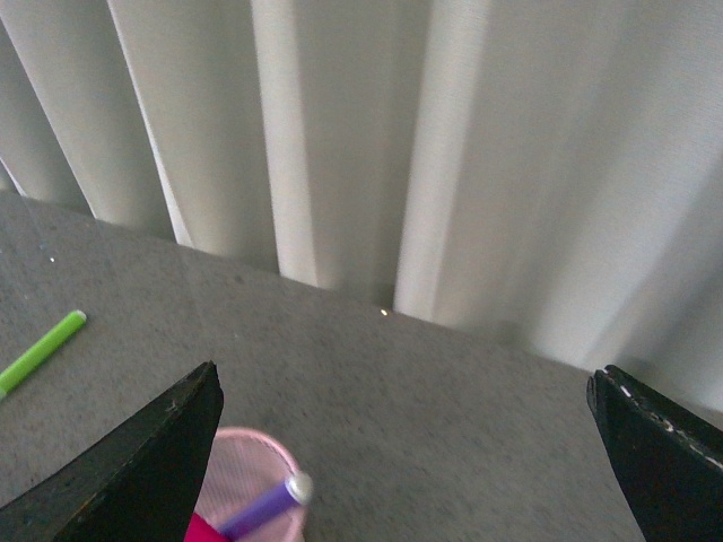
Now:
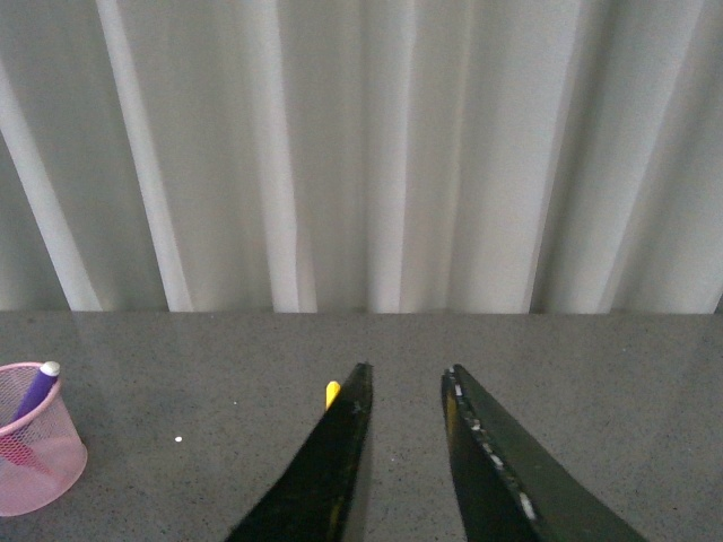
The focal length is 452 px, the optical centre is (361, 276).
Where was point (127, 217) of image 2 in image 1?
[376, 178]
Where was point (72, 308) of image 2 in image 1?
[286, 275]
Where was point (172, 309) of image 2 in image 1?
[405, 310]
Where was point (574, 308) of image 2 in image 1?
out of view
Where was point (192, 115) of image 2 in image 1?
[544, 54]
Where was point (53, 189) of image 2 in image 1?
[306, 136]
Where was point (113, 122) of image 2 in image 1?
[399, 44]
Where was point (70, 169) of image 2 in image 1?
[331, 110]
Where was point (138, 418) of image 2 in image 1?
[377, 511]
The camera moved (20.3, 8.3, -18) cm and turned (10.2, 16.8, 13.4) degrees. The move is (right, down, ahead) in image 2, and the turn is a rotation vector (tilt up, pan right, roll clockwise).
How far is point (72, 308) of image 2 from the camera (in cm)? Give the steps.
In image 1: (286, 275)
Lens distortion: small
Corrected for the turn = (286, 275) rotated by (-10.2, -16.8, -13.4) degrees = (148, 397)
Shift in y = 397 - 308 = 89 px
Pixels from centre = 397 - 276 = 121 px
Depth = (focal length × move down - pixels from centre × move ahead) / shift = (452 × 8.3 - 121 × (-18)) / 89 = (3751.6 - (-2178)) / 89 = 5929.6 / 89 = 66.6 cm
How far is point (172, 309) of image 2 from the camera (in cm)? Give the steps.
In image 1: (405, 310)
Lens distortion: small
Corrected for the turn = (405, 310) rotated by (-10.2, -16.8, -13.4) degrees = (288, 398)
Shift in x = 288 - 172 = 116 px
Pixels from centre = 288 - 361 = -73 px
Depth = (focal length × move right - pixels from centre × move ahead) / shift = (452 × 20.3 - (-73) × (-18)) / 116 = (9175.6 - 1314) / 116 = 7861.6 / 116 = 67.8 cm
